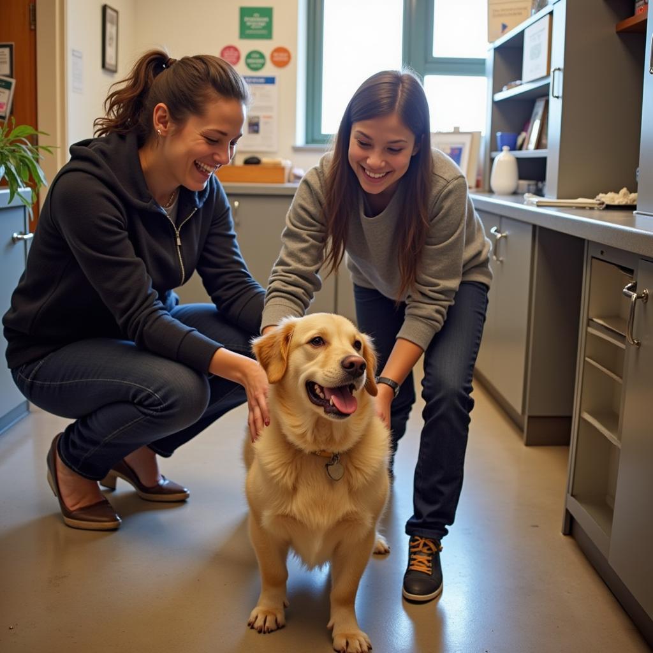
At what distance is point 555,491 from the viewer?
236 cm

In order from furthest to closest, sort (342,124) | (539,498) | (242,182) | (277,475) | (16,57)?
(242,182), (16,57), (539,498), (342,124), (277,475)

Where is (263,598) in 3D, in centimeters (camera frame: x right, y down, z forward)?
(-13, 55, 159)

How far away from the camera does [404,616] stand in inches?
64.4

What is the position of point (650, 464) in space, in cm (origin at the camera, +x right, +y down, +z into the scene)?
(61, 26, 150)

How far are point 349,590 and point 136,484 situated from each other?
86 centimetres

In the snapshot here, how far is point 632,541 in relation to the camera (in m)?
1.57

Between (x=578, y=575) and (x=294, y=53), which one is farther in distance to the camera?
(x=294, y=53)

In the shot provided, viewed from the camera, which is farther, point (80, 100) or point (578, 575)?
point (80, 100)

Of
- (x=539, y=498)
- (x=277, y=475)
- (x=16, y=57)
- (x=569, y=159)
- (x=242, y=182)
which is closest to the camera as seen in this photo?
(x=277, y=475)

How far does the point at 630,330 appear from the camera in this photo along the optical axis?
1.61 metres

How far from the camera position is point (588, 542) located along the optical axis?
192cm

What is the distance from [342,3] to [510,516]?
3777mm

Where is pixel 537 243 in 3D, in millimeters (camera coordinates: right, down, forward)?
(705, -275, 2635)

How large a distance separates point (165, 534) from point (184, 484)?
332mm

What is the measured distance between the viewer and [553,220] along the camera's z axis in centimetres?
226

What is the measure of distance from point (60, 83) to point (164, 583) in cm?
267

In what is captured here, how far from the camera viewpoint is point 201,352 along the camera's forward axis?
1790mm

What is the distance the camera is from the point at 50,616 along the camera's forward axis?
1595mm

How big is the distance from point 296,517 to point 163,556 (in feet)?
1.78

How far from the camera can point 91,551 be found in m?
1.88

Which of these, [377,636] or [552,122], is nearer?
[377,636]

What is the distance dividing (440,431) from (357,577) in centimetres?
38
